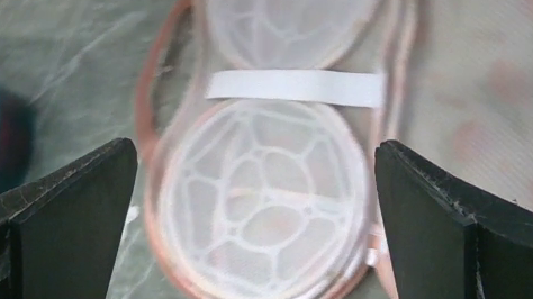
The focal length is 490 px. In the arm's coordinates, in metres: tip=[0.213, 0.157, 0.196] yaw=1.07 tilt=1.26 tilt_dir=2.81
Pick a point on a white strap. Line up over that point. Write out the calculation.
White strap: at (305, 85)
Going straight down, the gripper lands at: (405, 210)
Offset right in the image: about -0.056 m
Offset up in the image: about 0.085 m
Image right, in the arm's axes = (cos(yaw), sin(yaw)) = (cos(1.07), sin(1.07)) = (0.480, 0.877)
Image up, in the arm's axes = (-sin(yaw), cos(yaw)) = (-0.877, 0.480)
Move = offset right * image right + offset up * image up = -0.056 * (0.480, 0.877) + 0.085 * (-0.877, 0.480) = (-0.101, -0.008) m
New position = tip + move = (0.213, 0.157) + (-0.101, -0.008) = (0.112, 0.149) m
Distance to move = sqrt((-0.101)^2 + (-0.008)^2) = 0.101 m
Lined up before the move (within 0.02 m)? 0.101 >= 0.02, so no
